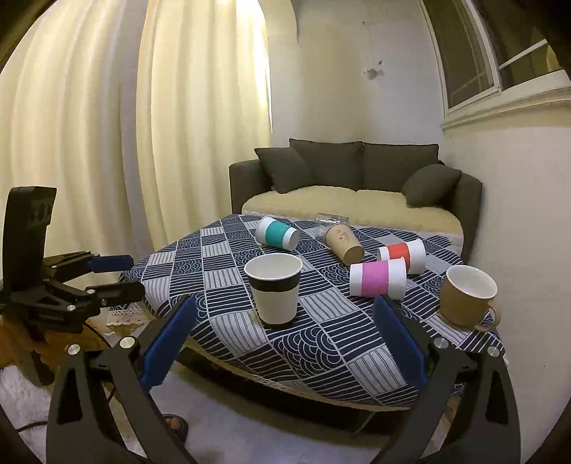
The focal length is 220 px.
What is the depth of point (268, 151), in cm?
125.1
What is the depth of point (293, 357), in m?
0.263
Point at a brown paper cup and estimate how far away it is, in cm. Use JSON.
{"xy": [339, 239], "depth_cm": 45.9}
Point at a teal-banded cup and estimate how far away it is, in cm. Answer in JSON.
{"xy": [272, 232], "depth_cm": 52.5}
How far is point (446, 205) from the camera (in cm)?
91.2
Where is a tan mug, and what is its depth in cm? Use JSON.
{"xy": [460, 309], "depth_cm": 22.8}
